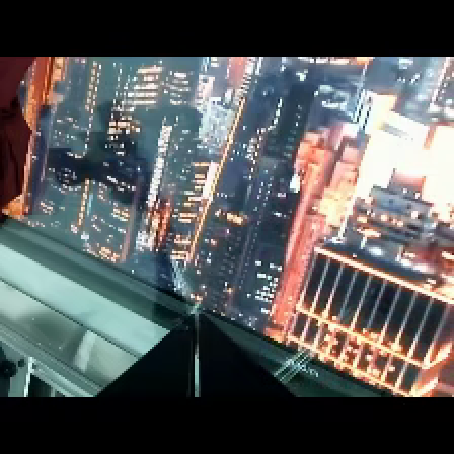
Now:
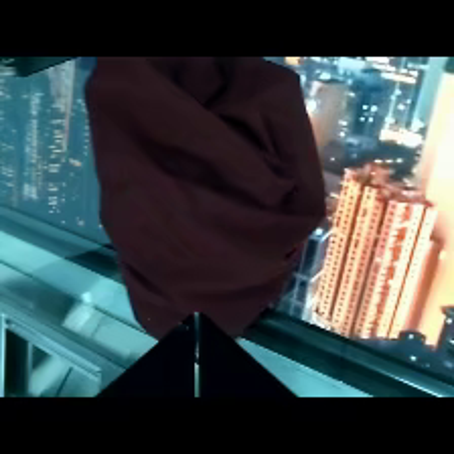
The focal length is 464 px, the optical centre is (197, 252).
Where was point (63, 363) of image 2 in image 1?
hidden
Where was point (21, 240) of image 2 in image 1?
[58, 272]
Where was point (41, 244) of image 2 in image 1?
[82, 279]
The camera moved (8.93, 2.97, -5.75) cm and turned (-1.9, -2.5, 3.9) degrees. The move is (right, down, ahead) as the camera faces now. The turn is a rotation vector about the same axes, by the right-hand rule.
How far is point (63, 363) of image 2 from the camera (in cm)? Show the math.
In image 1: hidden, so can't triangulate
Depth by eye ≈ 59.4 cm
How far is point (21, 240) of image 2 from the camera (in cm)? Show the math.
In image 1: (58, 272)
Lens distortion: small
Corrected for the turn = (58, 272) rotated by (1.9, 2.5, -3.9) degrees = (81, 265)
Shift in x = 81 - 21 = 60 px
Pixels from centre = 81 - 197 = -116 px
Depth = (focal length * move right - pixels from centre * move ahead) / shift = (464 * 8.93 - (-116) * (-5.75)) / 60 = (4143.52 - 667) / 60 = 3476.52 / 60 = 57.9 cm
